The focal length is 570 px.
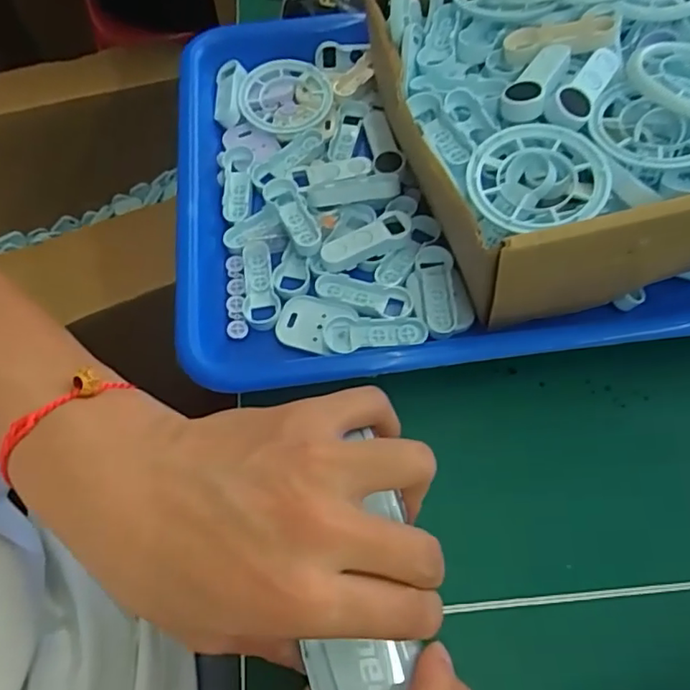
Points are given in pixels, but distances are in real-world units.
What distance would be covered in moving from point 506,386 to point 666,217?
10.3 cm

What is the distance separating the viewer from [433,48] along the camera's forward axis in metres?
0.296

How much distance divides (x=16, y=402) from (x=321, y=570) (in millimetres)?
114

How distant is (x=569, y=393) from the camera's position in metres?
0.276

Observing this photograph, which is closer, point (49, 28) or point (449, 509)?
point (449, 509)

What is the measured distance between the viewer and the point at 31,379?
196mm

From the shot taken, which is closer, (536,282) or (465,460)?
(536,282)

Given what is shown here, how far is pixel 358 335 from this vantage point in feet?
0.933

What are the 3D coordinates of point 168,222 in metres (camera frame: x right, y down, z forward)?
(-0.206, -0.143, 0.666)

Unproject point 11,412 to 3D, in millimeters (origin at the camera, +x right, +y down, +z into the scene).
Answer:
(-109, 22, 186)

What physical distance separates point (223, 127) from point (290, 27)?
0.080 metres

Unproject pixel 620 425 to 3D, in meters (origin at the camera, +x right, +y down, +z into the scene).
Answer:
(0.133, 0.039, 0.277)

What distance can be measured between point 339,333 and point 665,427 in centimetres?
16.2

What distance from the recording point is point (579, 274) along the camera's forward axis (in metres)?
0.242

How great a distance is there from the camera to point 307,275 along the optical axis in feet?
0.980

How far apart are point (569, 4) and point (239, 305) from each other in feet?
0.725

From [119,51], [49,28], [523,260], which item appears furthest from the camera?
[49,28]

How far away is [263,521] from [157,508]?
33mm

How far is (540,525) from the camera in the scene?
289mm

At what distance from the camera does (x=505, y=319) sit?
0.268 meters

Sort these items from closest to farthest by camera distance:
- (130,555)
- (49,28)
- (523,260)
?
(130,555) < (523,260) < (49,28)

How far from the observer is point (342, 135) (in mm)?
347

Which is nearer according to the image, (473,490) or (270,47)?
(473,490)
